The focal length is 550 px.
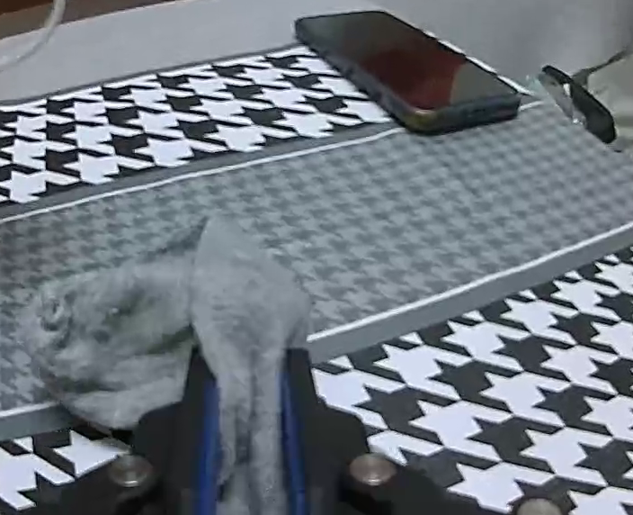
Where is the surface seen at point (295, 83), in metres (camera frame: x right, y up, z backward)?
(-0.011, 0.103, -0.316)

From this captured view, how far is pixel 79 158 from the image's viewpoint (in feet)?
0.832

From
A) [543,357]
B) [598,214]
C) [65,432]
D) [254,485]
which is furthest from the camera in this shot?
[598,214]

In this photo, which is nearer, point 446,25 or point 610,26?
point 446,25

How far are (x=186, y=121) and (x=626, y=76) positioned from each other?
1.839 metres

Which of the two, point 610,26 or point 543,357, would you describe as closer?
point 543,357

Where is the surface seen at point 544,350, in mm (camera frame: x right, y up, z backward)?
(76, -31, -171)

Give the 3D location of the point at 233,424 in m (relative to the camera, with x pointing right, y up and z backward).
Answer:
(-0.017, -0.035, -0.111)

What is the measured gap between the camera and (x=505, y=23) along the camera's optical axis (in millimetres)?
1500

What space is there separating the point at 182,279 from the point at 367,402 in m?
0.065

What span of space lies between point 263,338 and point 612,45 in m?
2.115

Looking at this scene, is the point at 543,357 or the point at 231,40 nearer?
the point at 543,357

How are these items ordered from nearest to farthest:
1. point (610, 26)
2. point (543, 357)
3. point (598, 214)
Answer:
point (543, 357) → point (598, 214) → point (610, 26)

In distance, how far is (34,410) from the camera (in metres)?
0.147

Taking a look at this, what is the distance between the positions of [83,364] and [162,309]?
0.085ft

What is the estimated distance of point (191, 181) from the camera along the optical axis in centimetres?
23.8

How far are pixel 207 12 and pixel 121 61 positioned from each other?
11.7 centimetres

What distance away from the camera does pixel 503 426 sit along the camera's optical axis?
150mm

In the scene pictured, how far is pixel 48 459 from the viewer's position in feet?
0.445

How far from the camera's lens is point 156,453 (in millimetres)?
84

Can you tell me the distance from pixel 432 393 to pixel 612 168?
17.3 centimetres

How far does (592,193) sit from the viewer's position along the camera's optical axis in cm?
23.8

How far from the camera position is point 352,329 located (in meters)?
0.178
